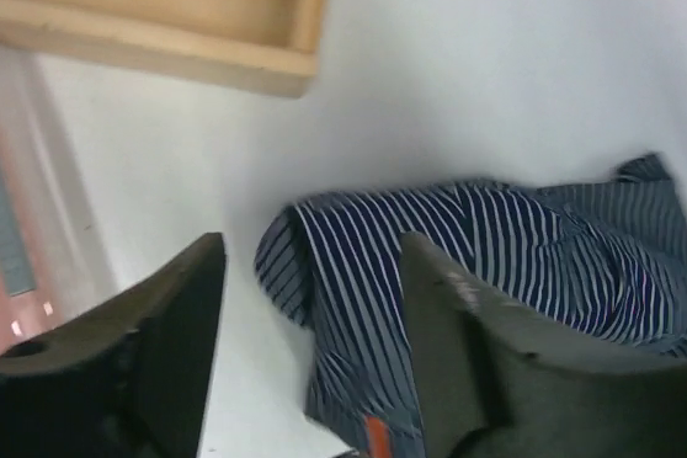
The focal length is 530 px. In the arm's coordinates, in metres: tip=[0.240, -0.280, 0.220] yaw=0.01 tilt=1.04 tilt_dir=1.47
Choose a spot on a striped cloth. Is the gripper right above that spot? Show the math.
Striped cloth: at (580, 246)
Where the gripper would land: (261, 252)
Gap right in the image ~ 0.200 m
Gap up in the image ~ 0.001 m
Image right, in the arm's axes = (cos(yaw), sin(yaw)) = (cos(0.01), sin(0.01)) = (1.000, 0.010)
Image up, in the arm's axes = (-sin(yaw), cos(yaw)) = (-0.010, 1.000)
Move = gap right * image right + gap up * image up = 0.200 * (1.000, 0.010) + 0.001 * (-0.010, 1.000) = (0.200, 0.003) m
Goal = tip + move = (0.240, -0.280) + (0.200, 0.003) = (0.440, -0.277) m
Length of the move = sqrt(0.200**2 + 0.003**2) = 0.200 m
Lined up (within 0.02 m)? 0.200 >= 0.02, so no
